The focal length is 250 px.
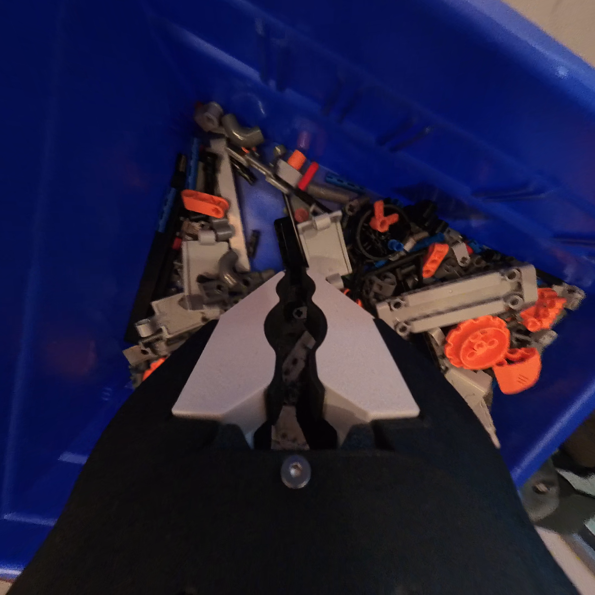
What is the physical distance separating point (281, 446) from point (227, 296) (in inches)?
4.37

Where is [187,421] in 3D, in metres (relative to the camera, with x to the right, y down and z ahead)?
(-0.027, 0.031, 0.062)

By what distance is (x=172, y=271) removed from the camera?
5.78 inches

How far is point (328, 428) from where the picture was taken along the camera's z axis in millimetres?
165

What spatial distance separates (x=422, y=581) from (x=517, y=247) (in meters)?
0.162

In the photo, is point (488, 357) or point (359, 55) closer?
point (359, 55)

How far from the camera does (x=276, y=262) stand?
0.512 ft

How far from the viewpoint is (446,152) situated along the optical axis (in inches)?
3.33

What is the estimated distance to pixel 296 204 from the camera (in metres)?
0.145

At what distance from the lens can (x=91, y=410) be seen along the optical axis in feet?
0.465

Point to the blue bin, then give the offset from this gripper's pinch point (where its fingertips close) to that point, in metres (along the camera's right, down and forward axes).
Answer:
[96,161], offset (-0.066, -0.029, -0.069)

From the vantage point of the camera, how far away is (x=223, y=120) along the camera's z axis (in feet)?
0.389

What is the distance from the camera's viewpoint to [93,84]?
0.235 ft

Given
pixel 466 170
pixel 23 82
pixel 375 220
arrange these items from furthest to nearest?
pixel 375 220 > pixel 466 170 > pixel 23 82

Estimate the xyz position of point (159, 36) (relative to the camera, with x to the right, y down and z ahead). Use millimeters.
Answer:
(-47, -88, 84)

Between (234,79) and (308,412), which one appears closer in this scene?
(234,79)

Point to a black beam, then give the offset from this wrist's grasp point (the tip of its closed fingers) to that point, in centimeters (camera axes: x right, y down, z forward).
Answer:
(288,244), offset (-0.5, -1.5, -1.1)

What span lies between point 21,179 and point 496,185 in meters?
0.146

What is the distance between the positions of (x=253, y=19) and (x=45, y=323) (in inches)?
4.51
